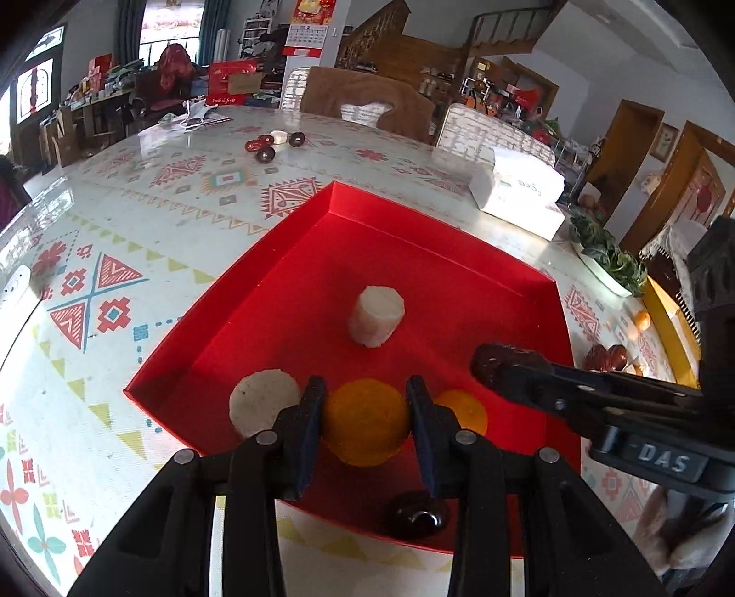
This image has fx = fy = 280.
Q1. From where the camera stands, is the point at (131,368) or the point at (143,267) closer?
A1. the point at (131,368)

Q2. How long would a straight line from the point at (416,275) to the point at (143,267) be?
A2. approx. 0.230 meters

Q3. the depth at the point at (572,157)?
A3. approx. 2.629 meters

